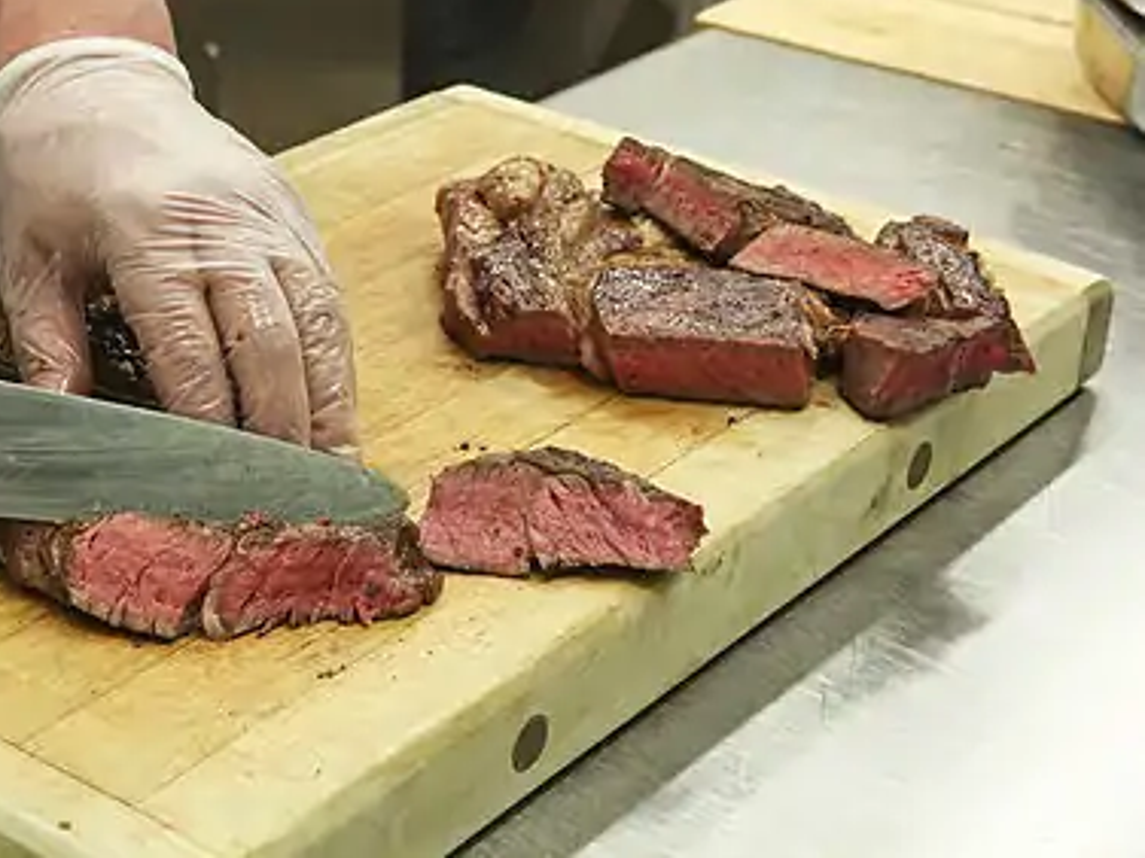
what is distance of the whole steak piece near (135,546) to the camera
Measure in m. Just the number. -> 1.27
Could you tell me how far apart the whole steak piece near (135,546) and the latex glove near (159,241) really are (m)? Just the number. -> 0.13
Measure the straight-line distance from point (86,77) to point (531,537). Measure in m. Just the number. -> 0.27
